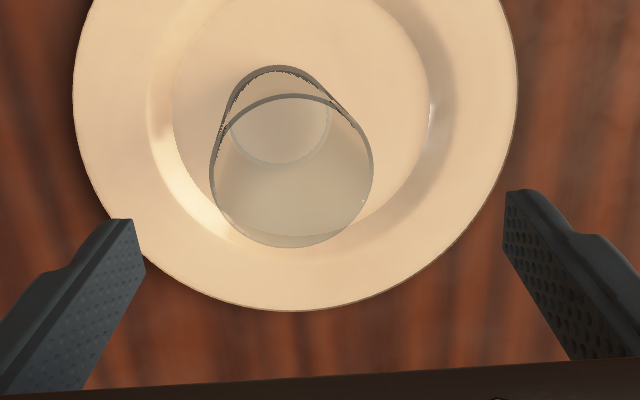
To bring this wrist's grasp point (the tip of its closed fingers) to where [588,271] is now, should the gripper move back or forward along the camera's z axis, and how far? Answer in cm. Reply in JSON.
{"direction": "back", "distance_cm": 4.8}

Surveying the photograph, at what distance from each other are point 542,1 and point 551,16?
11mm

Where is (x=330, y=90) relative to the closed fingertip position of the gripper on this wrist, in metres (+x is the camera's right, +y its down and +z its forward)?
(0.006, -0.076, 0.159)

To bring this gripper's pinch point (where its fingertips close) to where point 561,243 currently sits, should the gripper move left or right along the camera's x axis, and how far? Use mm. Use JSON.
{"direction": "right", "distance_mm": 58}

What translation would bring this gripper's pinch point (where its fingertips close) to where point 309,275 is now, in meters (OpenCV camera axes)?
(-0.007, 0.040, 0.195)

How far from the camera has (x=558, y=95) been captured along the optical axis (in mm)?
348

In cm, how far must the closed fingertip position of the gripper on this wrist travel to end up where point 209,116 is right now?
17.9

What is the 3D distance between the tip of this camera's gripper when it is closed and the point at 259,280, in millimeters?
200

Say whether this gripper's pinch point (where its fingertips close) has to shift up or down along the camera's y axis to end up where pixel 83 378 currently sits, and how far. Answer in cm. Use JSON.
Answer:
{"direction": "down", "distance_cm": 3.1}

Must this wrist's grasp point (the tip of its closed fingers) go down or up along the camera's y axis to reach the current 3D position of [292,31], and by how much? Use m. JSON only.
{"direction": "up", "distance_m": 0.106}

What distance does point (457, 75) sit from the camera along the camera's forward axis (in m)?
0.319

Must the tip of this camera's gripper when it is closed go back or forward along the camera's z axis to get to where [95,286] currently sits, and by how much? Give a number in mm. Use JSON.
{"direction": "back", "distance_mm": 29}

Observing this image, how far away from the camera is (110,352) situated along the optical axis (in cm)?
38.0

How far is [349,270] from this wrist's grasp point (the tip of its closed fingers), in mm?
202

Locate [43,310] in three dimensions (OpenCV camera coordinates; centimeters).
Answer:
(-6.1, 2.4, 11.8)

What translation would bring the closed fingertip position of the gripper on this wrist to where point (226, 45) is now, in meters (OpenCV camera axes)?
(-0.053, -0.098, 0.141)

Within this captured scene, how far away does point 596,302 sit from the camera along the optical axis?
106mm

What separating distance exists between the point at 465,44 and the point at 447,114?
0.043 metres

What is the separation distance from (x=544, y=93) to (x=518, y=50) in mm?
35

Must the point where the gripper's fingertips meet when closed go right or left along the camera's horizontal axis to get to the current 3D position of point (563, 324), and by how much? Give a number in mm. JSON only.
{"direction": "right", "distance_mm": 55}
